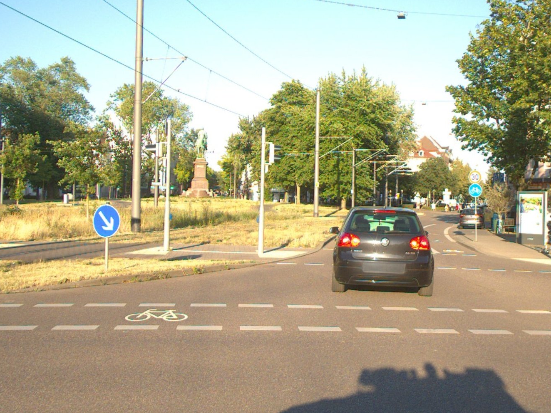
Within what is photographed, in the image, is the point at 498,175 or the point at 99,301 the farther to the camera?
the point at 498,175

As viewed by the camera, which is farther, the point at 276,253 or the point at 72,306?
the point at 276,253

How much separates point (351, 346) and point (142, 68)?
2366cm

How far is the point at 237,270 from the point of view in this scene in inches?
573

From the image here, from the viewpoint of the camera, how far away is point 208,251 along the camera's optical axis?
1945cm

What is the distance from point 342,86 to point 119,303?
7074 cm

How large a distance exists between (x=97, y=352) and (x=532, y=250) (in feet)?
70.6

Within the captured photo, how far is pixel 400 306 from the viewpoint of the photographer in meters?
9.86

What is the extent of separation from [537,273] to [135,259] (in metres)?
9.80

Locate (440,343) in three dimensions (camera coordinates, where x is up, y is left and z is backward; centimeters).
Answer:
(-142, -180, -724)

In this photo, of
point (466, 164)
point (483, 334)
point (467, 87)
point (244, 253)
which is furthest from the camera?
point (467, 87)

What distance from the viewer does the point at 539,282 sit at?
1404 cm

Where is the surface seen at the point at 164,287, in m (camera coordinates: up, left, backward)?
(-1.30, 1.87, -11.55)

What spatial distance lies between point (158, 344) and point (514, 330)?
4294 millimetres

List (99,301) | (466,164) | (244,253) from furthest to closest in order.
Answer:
(466,164)
(244,253)
(99,301)

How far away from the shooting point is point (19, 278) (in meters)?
12.1

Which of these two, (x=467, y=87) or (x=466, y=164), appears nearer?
(x=466, y=164)

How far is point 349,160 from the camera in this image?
254ft

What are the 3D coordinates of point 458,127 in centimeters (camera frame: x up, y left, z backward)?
(493, -1198, -4325)

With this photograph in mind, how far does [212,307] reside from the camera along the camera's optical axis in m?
9.36

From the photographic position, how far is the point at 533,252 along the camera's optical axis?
948 inches

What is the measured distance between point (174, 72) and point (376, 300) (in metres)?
20.1

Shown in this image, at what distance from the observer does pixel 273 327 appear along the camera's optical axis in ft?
26.1
